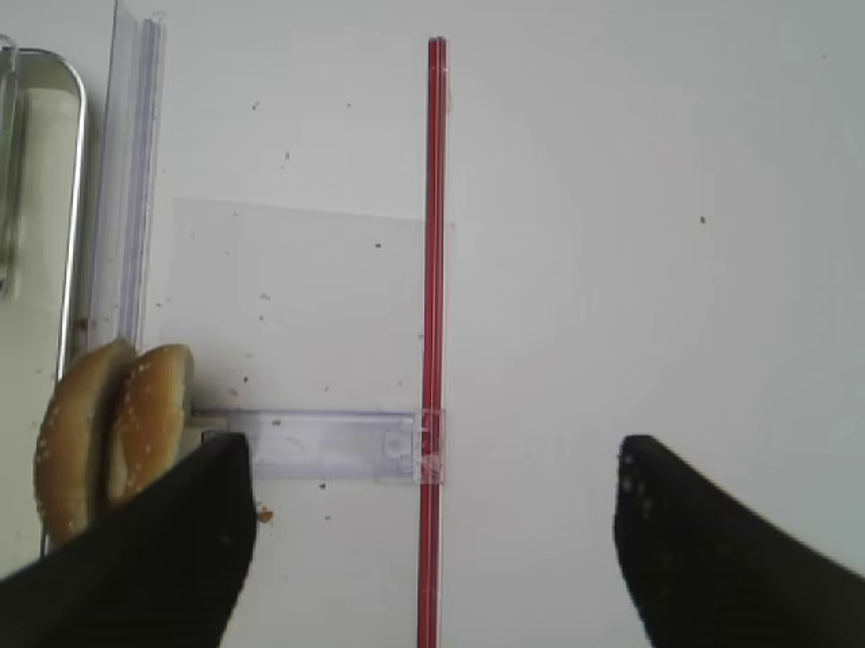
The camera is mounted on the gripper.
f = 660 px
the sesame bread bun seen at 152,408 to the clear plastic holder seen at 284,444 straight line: 0.093 m
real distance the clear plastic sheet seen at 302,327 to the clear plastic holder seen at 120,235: 0.110 m
